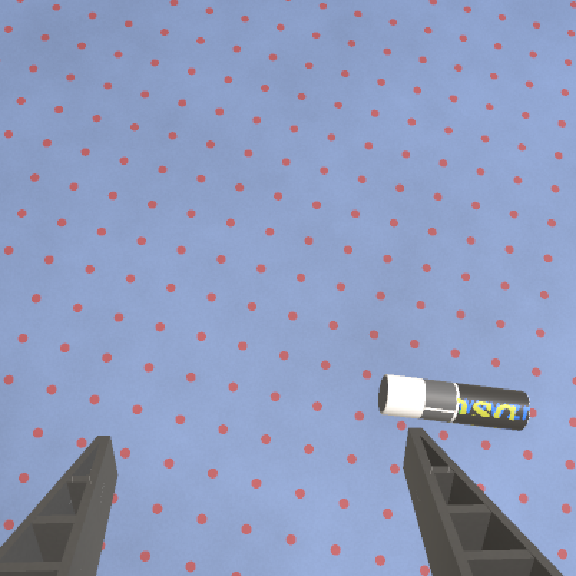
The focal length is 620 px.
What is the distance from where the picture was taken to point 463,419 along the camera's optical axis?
0.216m

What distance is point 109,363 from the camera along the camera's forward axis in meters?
0.220

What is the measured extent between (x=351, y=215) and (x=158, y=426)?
11.0cm

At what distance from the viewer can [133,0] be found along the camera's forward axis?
10.68 inches

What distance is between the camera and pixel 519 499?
220 mm

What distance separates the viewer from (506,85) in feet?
0.907

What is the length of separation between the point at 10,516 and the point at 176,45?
19.6 cm

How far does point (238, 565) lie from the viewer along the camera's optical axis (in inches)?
7.98

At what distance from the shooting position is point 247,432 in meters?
0.217

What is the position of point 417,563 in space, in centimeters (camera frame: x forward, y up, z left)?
(20.9, -9.4, -4.4)

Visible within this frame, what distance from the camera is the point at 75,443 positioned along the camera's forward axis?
0.210 meters

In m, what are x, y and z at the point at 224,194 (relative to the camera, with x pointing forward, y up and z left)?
(0.246, 0.037, 0.025)

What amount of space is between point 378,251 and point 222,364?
7.5cm

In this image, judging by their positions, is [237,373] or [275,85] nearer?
[237,373]

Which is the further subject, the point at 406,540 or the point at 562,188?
the point at 562,188

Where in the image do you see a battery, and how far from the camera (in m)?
(453, 403), 0.214 m

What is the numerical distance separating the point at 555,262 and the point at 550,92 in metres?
0.078
